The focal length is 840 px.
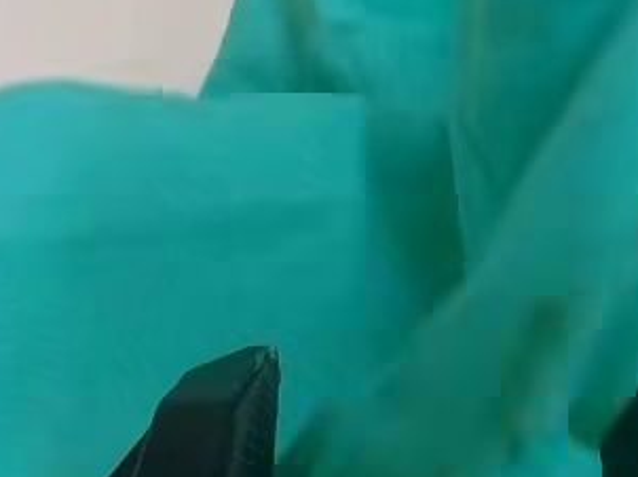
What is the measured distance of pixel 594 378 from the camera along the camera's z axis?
74mm

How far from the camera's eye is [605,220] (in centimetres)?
6.9

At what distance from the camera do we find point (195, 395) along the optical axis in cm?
7.8

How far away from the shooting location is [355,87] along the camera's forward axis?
0.151 metres

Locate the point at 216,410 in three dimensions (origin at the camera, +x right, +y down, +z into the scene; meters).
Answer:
(-0.009, 0.016, 0.076)

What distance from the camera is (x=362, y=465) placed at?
0.268 ft

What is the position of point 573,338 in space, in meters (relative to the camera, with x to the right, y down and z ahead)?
(0.023, 0.009, 0.072)

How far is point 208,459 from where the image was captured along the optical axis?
72mm

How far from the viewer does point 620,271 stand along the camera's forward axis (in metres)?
0.071

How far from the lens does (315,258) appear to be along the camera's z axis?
5.22 inches

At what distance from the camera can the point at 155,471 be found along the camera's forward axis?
7.2cm

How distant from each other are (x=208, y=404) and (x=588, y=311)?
36 mm

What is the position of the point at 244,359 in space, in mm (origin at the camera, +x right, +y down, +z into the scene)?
(-7, 12, 83)
